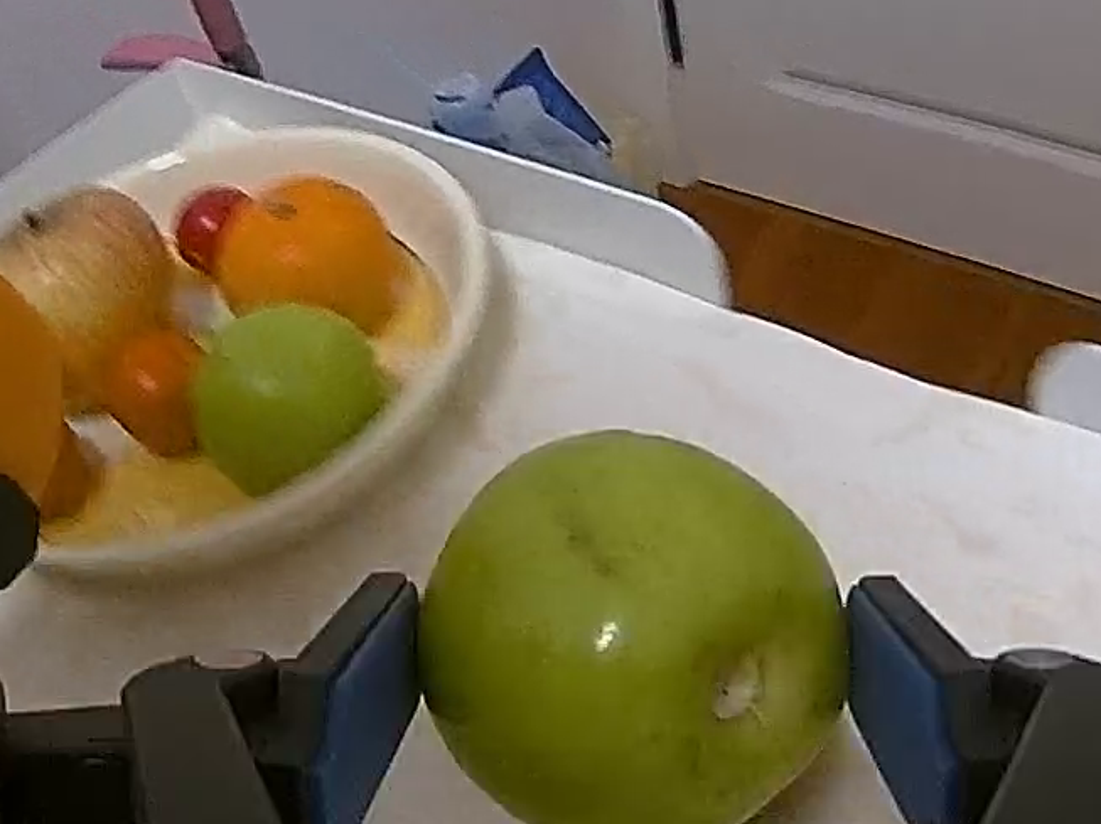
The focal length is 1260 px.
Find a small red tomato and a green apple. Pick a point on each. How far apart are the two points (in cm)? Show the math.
Small red tomato: pixel (152, 373), depth ≈ 36.2 cm
Green apple: pixel (629, 624), depth ≈ 11.9 cm
Difference in the image plane ≈ 14.3 cm
Depth difference = 36.2 - 11.9 = 24.3 cm
Straight-line distance = √(difference in the image plane² + depth difference²) = √(14.3² + 24.3²) = 28.2 cm
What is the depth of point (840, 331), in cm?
147.0
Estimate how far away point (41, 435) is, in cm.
19.1
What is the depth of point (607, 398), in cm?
37.4
